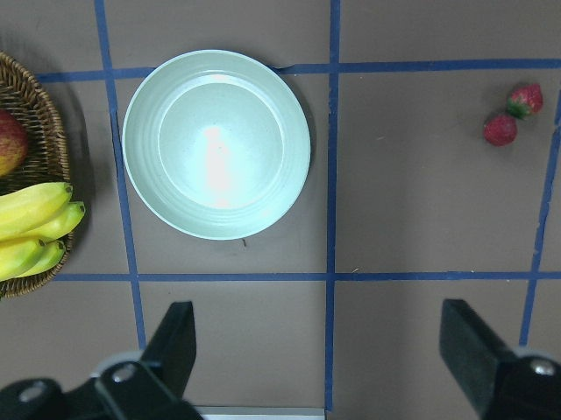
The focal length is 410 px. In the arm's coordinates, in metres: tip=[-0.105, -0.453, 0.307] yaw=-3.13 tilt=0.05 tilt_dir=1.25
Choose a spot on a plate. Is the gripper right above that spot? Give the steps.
Plate: pixel (216, 135)
Going straight down, the gripper lands at: (308, 174)
Error right in the image: about -0.097 m
Error up in the image: about 0.044 m
Image right, in the arm's axes = (cos(yaw), sin(yaw)) = (cos(-3.13), sin(-3.13)) = (-1.000, -0.012)
Image up, in the arm's axes = (-sin(yaw), cos(yaw)) = (0.012, -1.000)
Move = error right * image right + error up * image up = -0.097 * (-1.000, -0.012) + 0.044 * (0.012, -1.000) = (0.098, -0.043) m
New position = tip + move = (-0.105, -0.453) + (0.098, -0.043) = (-0.007, -0.496) m
Length of the move = sqrt(0.098^2 + (-0.043)^2) = 0.107 m
Lined up (within 0.02 m)? 0.107 >= 0.02, so no
